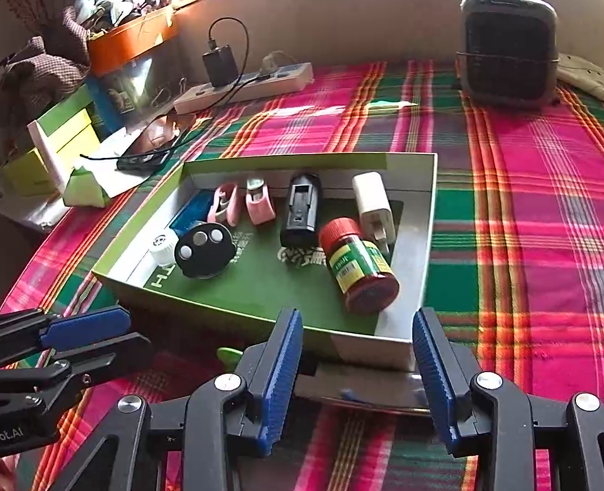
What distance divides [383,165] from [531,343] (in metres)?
0.16

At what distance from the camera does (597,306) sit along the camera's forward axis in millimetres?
141

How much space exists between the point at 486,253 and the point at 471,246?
12 mm

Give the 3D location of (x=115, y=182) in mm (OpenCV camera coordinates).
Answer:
(-239, -75, 377)

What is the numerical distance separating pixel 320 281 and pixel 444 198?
0.11 metres

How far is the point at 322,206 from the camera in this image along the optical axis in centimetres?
26.6

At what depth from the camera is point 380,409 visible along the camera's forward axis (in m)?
0.15

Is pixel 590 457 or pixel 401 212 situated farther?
pixel 401 212

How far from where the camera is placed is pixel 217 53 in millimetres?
489

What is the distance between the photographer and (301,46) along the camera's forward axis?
564 millimetres

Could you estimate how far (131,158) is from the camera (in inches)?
16.17

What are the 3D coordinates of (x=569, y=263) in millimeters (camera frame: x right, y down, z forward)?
(169, 14, 166)

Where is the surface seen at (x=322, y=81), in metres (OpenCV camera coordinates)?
(0.026, -0.258, 0.491)

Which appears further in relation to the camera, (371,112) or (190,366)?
(371,112)

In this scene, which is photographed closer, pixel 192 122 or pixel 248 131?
pixel 248 131

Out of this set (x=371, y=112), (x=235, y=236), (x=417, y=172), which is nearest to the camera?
(x=417, y=172)

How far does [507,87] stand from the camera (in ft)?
0.96

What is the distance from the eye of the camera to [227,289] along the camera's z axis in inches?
9.17

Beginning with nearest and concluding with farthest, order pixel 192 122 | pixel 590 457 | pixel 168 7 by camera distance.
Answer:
pixel 590 457, pixel 192 122, pixel 168 7

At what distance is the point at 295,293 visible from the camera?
21.5 centimetres

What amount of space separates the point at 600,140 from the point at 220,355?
0.40 metres

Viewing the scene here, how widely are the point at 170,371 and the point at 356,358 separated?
0.404 ft

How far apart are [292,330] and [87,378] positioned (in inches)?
3.83
